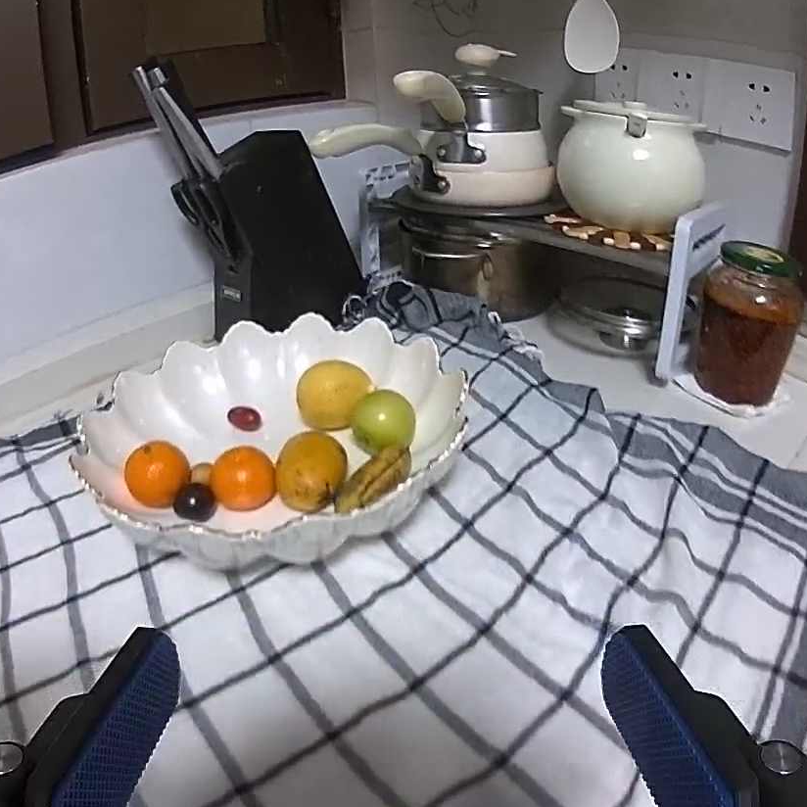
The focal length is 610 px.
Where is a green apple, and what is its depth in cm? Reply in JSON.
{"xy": [383, 416], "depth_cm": 43.2}
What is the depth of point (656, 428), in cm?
46.0
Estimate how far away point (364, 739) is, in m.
0.280
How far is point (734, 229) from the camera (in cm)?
56.8
